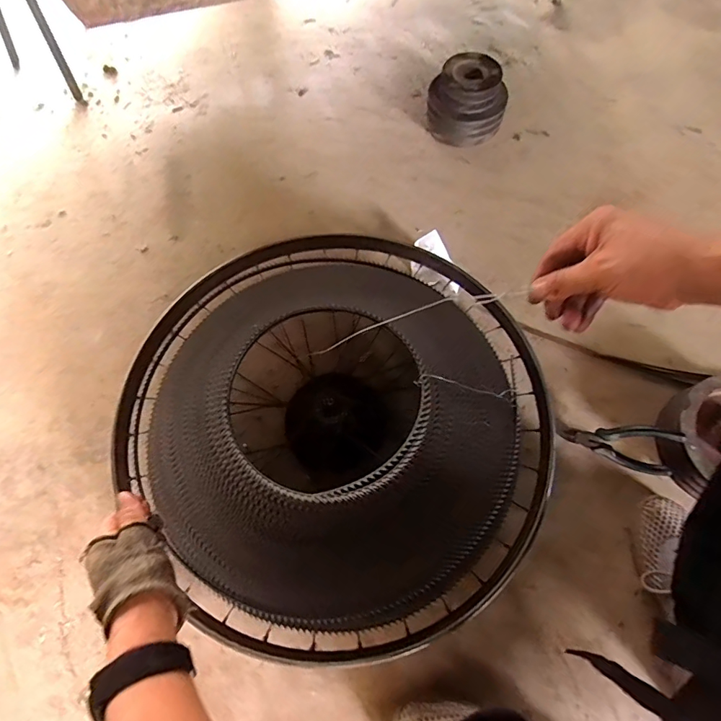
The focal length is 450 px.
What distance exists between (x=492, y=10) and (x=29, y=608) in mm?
1477

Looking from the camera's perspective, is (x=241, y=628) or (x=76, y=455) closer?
(x=241, y=628)

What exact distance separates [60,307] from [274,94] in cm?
62.7

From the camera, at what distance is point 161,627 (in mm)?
354

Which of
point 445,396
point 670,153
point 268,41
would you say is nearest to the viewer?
point 445,396

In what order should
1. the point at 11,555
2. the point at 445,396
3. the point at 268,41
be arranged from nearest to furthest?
the point at 445,396, the point at 11,555, the point at 268,41

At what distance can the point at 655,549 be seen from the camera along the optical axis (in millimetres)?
594

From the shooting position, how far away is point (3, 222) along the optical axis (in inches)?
34.93

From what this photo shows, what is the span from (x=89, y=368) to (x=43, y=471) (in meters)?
0.17

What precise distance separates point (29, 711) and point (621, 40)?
1650mm

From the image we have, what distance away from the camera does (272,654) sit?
54.0 cm

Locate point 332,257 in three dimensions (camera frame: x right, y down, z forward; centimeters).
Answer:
(-4.8, -18.0, 78.4)

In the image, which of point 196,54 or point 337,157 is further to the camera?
point 196,54

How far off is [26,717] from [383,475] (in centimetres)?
56.3

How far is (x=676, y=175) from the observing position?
2.839 ft

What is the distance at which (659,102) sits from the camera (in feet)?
3.13

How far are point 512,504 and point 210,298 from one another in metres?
0.56

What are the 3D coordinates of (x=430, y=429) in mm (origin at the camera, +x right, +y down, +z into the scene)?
(84, 82, 529)

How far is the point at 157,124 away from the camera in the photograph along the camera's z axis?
981 mm

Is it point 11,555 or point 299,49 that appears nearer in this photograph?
point 11,555

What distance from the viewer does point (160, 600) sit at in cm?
36.5

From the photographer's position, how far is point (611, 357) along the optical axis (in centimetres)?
74.0

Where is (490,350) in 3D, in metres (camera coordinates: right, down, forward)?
(0.200, -0.015, 0.682)
